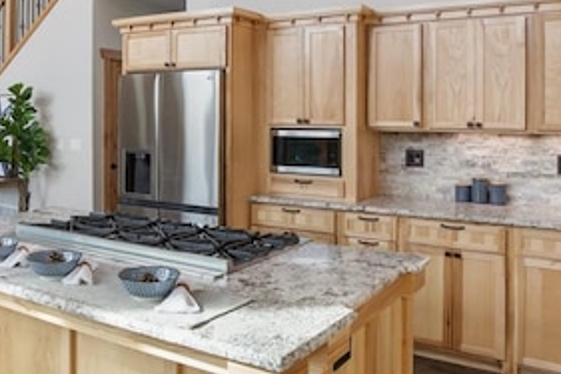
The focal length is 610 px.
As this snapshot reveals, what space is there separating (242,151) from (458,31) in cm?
167

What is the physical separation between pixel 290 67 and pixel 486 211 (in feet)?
5.37

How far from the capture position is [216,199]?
14.4 ft

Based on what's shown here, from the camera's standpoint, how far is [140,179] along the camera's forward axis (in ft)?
15.7

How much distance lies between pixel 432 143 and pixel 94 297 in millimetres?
3068

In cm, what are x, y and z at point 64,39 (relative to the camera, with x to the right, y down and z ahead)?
(-235, -160, 636)

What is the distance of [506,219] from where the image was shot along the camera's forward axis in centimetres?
365

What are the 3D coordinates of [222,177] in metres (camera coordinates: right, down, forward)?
(-0.43, -0.08, 4.35)

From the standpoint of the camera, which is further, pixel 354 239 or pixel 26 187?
pixel 26 187

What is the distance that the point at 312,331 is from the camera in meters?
1.69

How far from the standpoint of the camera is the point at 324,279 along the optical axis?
2.19m

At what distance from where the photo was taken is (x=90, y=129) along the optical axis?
625 cm

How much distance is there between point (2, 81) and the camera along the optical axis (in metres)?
6.94

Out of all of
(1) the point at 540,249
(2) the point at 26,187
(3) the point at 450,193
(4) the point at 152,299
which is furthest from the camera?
(2) the point at 26,187

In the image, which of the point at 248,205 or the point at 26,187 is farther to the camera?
the point at 26,187

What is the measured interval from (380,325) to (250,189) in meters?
2.38

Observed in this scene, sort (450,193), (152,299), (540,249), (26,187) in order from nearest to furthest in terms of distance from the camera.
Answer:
(152,299) → (540,249) → (450,193) → (26,187)

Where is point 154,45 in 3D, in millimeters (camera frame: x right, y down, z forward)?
(-1007, -1128, 4725)

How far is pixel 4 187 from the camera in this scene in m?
6.77

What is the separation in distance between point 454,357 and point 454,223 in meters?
0.83

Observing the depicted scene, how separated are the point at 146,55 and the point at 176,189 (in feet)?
3.70

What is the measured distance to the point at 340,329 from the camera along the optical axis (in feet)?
5.81

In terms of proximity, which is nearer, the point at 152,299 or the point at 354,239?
the point at 152,299
